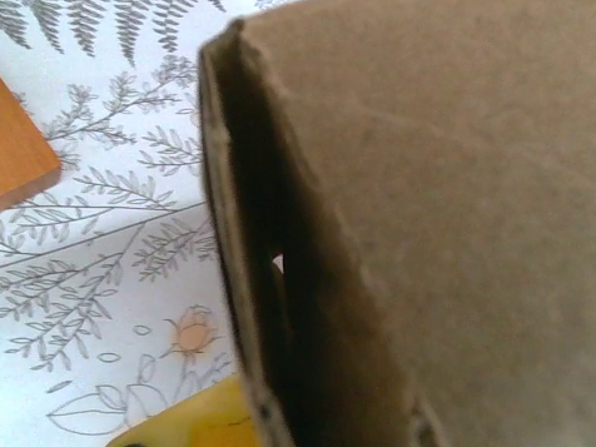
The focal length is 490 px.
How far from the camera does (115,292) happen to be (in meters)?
0.19

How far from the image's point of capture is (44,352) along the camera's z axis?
17.4 centimetres

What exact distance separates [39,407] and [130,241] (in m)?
0.07

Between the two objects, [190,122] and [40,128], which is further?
[190,122]

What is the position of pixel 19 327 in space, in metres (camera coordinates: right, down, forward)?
(-0.099, 0.037, 0.172)

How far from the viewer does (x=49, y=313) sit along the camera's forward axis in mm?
179

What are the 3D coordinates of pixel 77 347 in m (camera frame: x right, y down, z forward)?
(-0.081, 0.046, 0.180)

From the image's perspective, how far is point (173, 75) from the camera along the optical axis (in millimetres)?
235

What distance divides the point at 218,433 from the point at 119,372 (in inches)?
4.99

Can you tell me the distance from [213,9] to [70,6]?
0.07m

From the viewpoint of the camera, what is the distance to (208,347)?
0.20m

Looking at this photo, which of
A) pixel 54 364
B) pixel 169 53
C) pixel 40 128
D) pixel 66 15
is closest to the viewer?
pixel 54 364

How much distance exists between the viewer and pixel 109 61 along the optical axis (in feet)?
0.72

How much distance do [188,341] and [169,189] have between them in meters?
0.07

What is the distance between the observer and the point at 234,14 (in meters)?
0.27

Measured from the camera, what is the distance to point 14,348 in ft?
0.56

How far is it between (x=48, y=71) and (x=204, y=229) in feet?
0.31

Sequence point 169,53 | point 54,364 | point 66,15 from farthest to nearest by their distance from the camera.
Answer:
point 169,53
point 66,15
point 54,364

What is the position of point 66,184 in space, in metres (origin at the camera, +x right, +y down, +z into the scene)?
(-0.093, -0.016, 0.195)

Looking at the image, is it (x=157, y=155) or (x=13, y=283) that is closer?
(x=13, y=283)

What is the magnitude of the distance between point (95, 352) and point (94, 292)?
0.02 metres

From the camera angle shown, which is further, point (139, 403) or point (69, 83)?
point (69, 83)

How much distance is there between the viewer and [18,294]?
17.5cm
